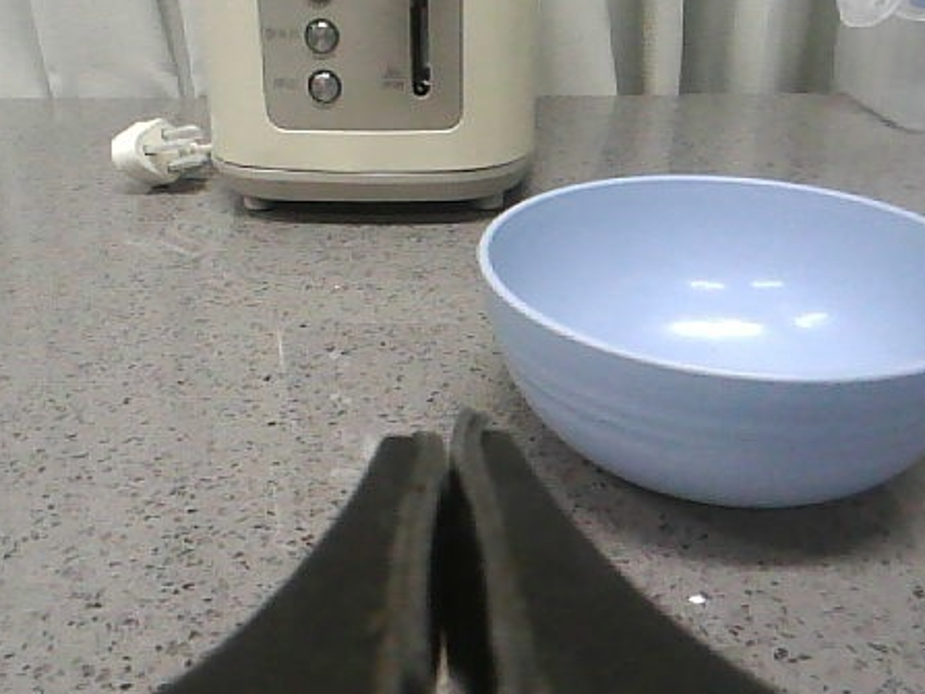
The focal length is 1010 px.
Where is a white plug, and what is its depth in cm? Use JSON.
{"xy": [158, 148], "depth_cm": 48.5}
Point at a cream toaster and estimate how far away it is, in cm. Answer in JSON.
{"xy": [365, 1], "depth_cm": 40.8}
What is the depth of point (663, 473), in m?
0.23
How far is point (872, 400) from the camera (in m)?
0.21
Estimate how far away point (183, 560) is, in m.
0.24
